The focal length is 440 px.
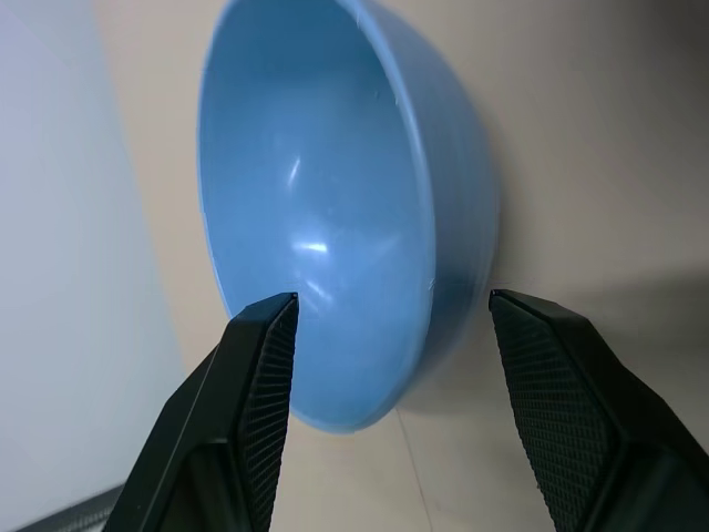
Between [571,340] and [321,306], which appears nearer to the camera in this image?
[571,340]

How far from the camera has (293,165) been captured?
0.686 ft

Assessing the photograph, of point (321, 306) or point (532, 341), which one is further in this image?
point (321, 306)

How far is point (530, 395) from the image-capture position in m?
0.082

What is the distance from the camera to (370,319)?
7.21 inches

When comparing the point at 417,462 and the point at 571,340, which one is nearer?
the point at 571,340

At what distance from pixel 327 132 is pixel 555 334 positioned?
0.146 metres

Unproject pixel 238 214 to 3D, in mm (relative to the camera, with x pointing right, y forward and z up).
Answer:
(-56, 211, 26)

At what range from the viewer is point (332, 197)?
0.202 meters

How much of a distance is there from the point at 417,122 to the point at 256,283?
0.467 ft

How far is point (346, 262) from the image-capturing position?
0.200m

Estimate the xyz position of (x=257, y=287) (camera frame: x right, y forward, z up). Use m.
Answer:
(-0.046, 0.208, -0.009)

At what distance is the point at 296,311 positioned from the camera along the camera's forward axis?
0.311ft

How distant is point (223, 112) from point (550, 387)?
0.572 ft

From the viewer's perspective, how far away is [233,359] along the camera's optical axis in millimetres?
70

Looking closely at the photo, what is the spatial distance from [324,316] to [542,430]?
13.3 cm

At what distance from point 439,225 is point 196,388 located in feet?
0.174

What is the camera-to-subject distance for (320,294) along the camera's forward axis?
0.679 feet

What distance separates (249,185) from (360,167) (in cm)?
6.0

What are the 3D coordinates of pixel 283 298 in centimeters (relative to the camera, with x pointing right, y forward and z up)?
(-1.5, 9.2, -0.7)

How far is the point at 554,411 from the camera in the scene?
0.072 m
